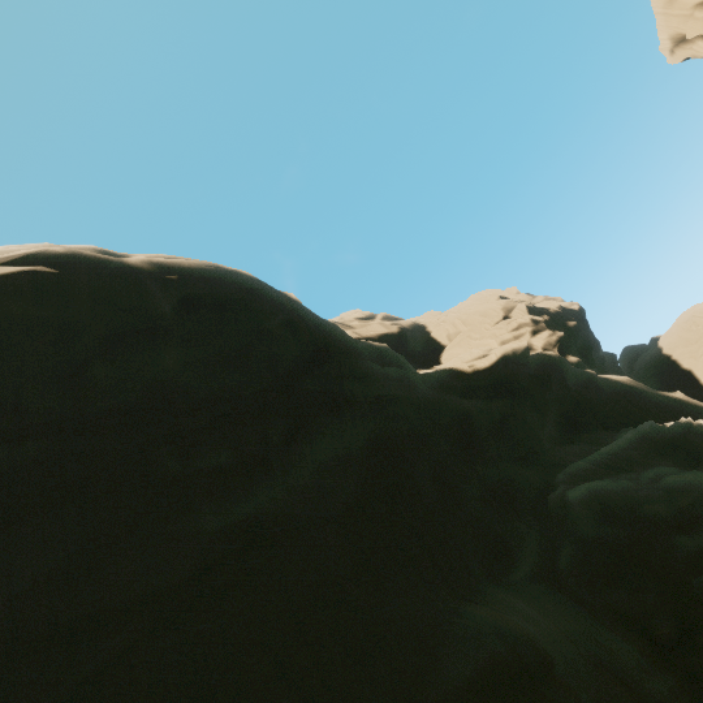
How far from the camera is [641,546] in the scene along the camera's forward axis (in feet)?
57.9

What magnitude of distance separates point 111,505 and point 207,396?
7.81 metres

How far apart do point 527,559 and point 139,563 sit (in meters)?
18.0

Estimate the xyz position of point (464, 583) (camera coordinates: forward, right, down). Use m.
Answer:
(18.18, 5.05, 10.34)

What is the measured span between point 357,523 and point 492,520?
7.23 metres

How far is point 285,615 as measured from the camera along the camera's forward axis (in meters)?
15.0

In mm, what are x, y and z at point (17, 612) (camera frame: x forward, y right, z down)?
(12543, -9575, 7535)

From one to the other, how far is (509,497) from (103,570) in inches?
758

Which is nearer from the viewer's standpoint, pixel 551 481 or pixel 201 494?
pixel 201 494

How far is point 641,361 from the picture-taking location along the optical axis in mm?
53781

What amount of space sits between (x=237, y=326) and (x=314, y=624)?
15.8 meters

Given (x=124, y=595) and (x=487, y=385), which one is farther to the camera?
(x=487, y=385)

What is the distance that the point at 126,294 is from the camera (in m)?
22.6

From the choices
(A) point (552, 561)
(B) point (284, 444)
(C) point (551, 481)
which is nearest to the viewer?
(B) point (284, 444)

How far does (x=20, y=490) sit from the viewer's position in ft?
47.3

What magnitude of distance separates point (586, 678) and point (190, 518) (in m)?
15.5

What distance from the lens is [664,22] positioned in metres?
23.6

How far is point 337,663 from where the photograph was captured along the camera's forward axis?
1367 cm

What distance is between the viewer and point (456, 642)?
14360 mm

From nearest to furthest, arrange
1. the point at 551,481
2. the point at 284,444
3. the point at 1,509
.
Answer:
the point at 1,509
the point at 284,444
the point at 551,481

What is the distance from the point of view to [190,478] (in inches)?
696

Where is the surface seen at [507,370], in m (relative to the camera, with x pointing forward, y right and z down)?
(35.68, 13.69, 1.68)

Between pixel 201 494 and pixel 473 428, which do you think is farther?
pixel 473 428
